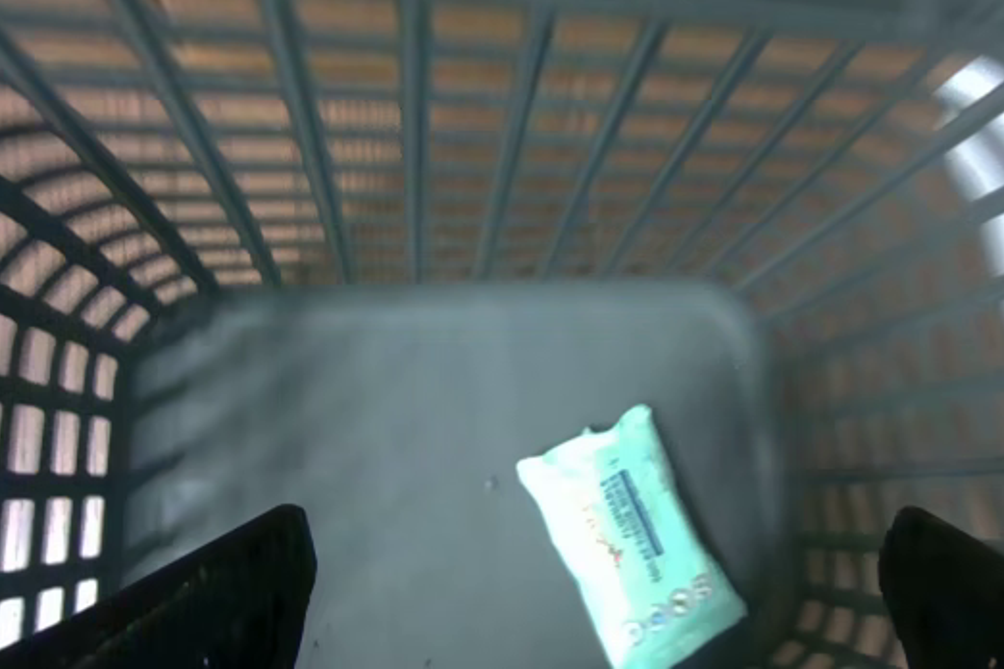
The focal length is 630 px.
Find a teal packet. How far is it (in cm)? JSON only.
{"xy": [662, 602], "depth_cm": 33.0}
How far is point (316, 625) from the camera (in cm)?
30.7
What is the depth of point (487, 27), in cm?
18.3
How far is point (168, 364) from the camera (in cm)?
31.8
